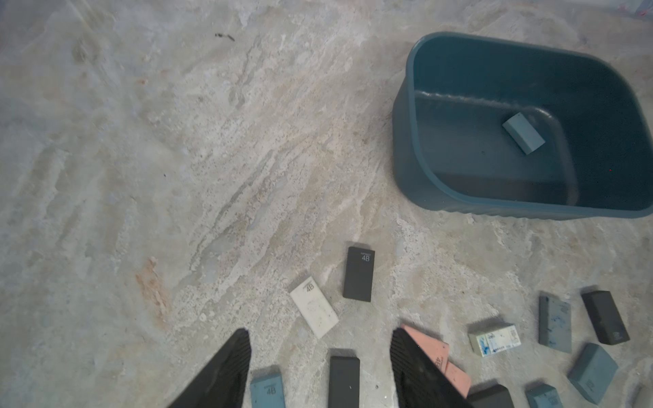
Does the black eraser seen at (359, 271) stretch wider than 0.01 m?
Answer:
Yes
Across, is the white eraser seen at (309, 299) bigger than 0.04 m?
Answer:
No
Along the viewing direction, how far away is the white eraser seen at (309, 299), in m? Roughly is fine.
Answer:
0.20 m
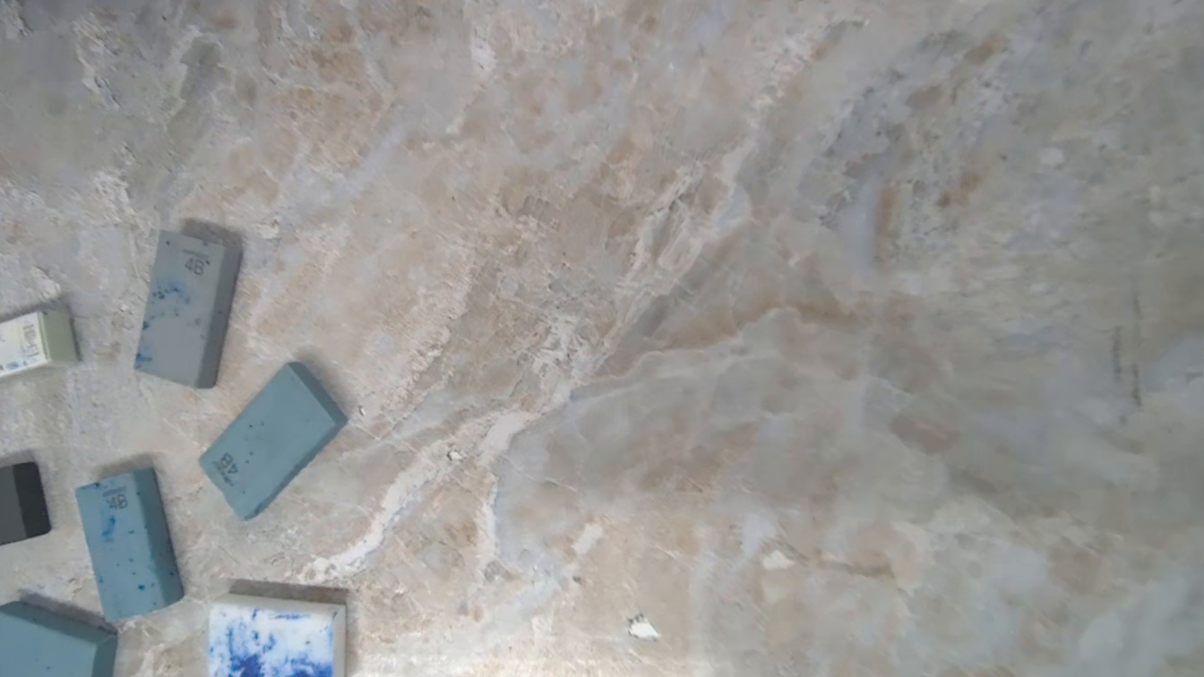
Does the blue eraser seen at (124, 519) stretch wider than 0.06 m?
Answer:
No
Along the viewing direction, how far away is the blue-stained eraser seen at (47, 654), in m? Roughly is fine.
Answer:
0.21 m
